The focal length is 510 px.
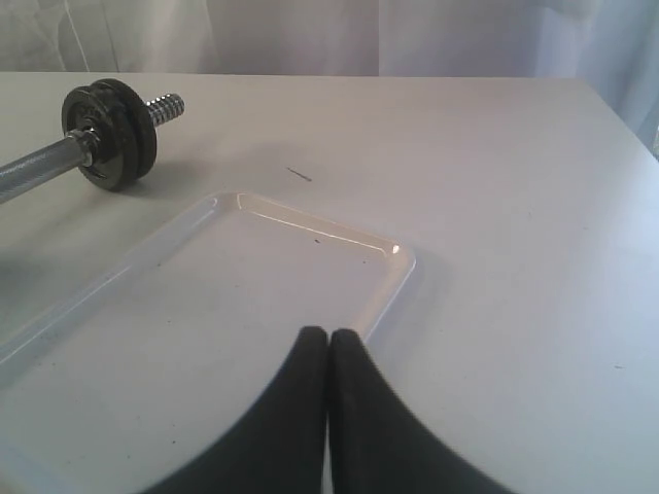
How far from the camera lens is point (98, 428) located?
28.8cm

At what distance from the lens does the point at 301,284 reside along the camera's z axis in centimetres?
37.4

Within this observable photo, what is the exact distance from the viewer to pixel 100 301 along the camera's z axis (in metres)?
0.37

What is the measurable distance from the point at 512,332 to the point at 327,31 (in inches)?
21.06

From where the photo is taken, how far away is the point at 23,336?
34.9 cm

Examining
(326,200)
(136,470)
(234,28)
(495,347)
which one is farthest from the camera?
(234,28)

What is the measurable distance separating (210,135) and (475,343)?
405 millimetres

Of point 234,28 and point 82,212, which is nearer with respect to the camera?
point 82,212

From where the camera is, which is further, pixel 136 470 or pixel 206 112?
pixel 206 112

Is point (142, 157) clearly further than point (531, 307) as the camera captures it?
Yes

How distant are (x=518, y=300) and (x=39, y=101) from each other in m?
0.69

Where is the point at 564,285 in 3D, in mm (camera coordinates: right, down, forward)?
(167, 44, 361)

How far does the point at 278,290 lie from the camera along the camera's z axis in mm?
370

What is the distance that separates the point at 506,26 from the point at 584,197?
331 millimetres

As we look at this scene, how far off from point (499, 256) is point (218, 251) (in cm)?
22.2

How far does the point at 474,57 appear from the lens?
0.71m

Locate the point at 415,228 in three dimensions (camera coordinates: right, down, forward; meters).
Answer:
(0.073, 0.004, 0.425)

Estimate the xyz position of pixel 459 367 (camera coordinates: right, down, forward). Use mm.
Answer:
(79, 87, 308)

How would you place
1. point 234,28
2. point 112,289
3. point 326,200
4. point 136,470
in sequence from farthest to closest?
point 234,28 → point 326,200 → point 112,289 → point 136,470

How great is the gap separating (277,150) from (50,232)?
23.4 cm

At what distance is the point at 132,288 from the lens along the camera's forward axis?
1.248 feet

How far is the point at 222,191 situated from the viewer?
48.4 cm

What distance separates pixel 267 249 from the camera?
0.41m
